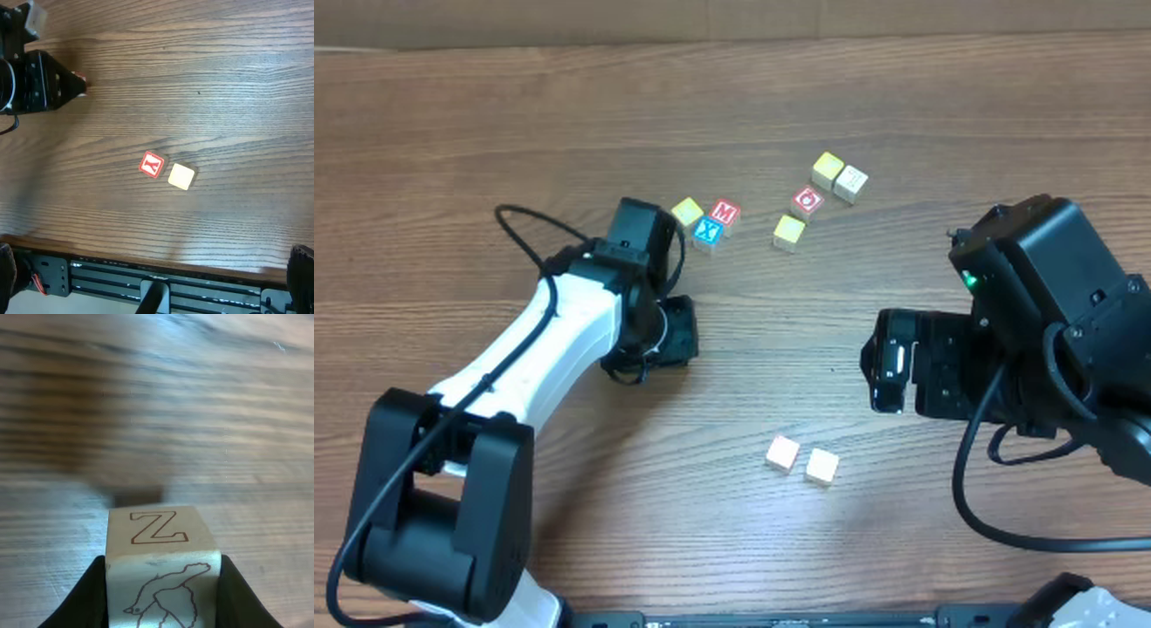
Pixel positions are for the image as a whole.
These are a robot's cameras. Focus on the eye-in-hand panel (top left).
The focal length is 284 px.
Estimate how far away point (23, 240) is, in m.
0.530
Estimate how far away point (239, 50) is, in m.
0.381
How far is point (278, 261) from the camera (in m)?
0.390
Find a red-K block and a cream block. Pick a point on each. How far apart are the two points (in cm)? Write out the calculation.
Red-K block: at (152, 164), depth ≈ 40.6 cm
Cream block: at (180, 177), depth ≈ 39.2 cm
Gap across the image ≈ 4.2 cm
Depth gap = 40.6 - 39.2 = 1.4 cm
Straight-line distance = √(gap across the image² + depth gap²) = √(4.2² + 1.4²) = 4.4 cm
